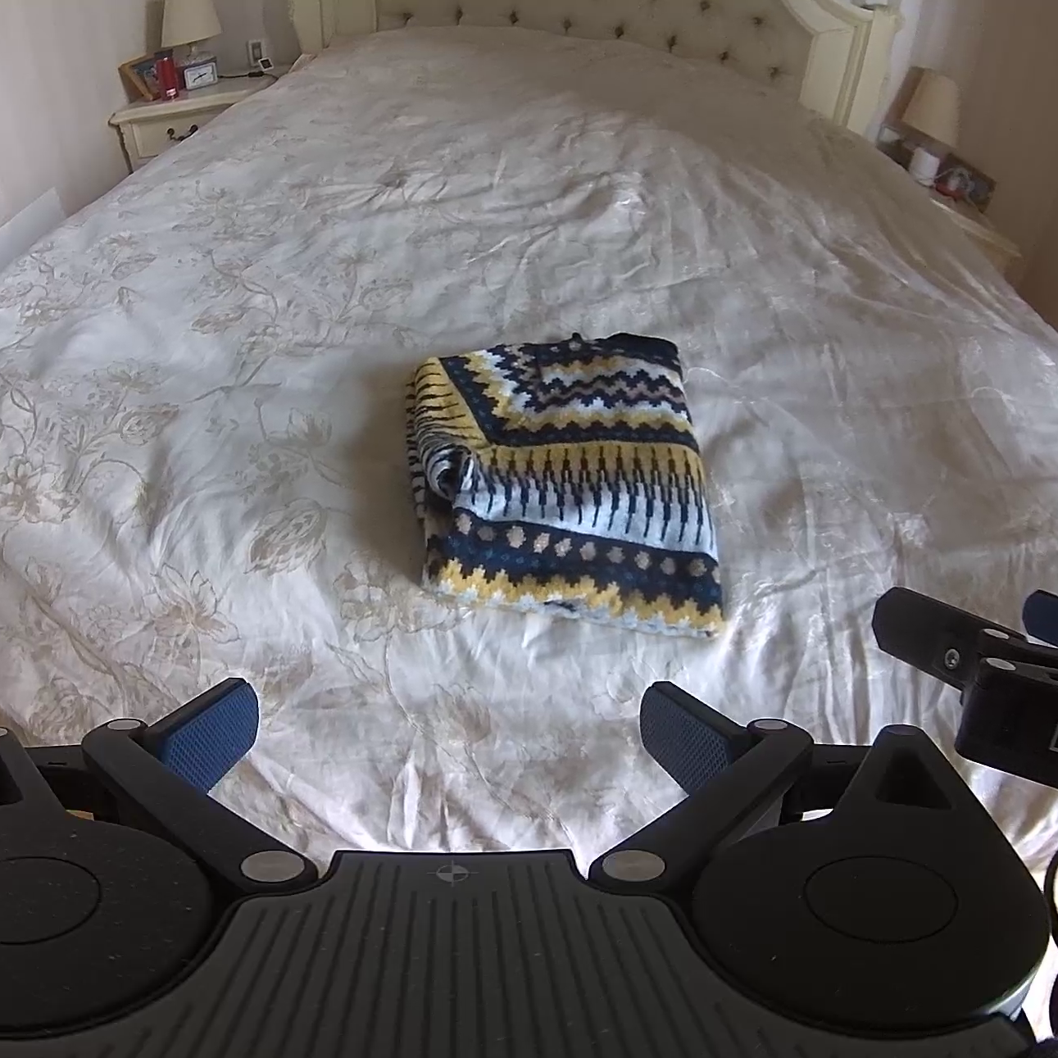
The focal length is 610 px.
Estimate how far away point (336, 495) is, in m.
0.447
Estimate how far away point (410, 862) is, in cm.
6.3
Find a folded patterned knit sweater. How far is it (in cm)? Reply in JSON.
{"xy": [564, 484], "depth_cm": 39.2}
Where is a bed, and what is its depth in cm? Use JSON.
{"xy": [129, 393], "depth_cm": 47.8}
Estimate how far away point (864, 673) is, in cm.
37.8
